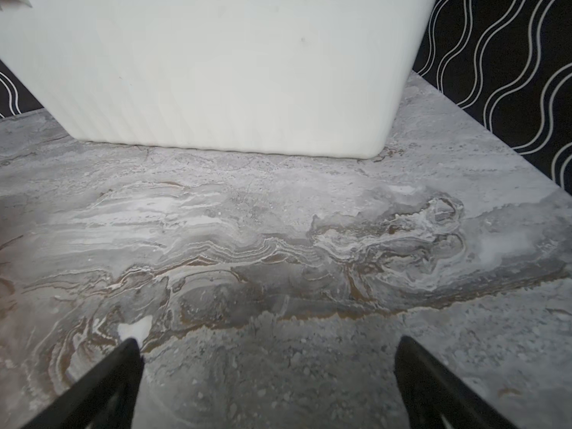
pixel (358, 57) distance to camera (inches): 6.0
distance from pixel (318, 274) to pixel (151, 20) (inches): 7.0
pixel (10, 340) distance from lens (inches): 6.0
